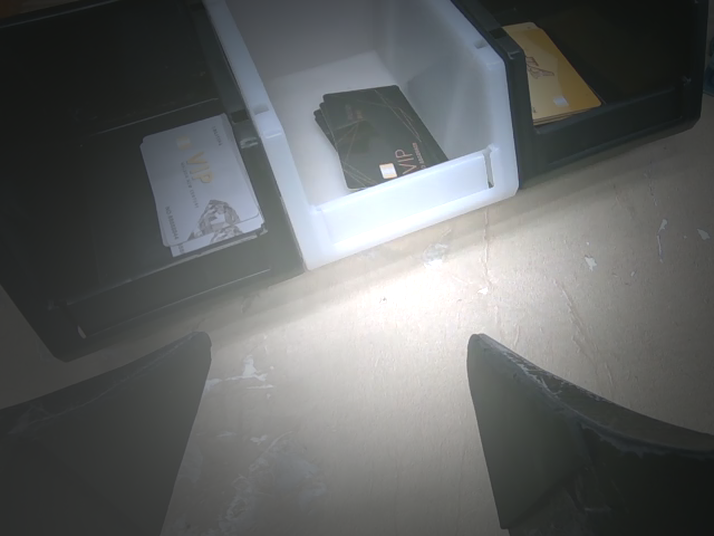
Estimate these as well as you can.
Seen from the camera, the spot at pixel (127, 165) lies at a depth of 27.8 centimetres.
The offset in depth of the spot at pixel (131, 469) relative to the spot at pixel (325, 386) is -12.0 centimetres.
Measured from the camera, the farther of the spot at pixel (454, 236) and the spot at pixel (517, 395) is the spot at pixel (454, 236).
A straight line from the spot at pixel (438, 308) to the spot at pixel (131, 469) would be 16.7 centimetres long.
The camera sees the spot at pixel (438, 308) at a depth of 23.3 centimetres.
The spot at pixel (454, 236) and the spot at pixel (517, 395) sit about 16.0 centimetres from each other.
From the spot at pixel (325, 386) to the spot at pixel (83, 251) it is 15.5 centimetres.
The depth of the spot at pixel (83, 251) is 24.0 centimetres.
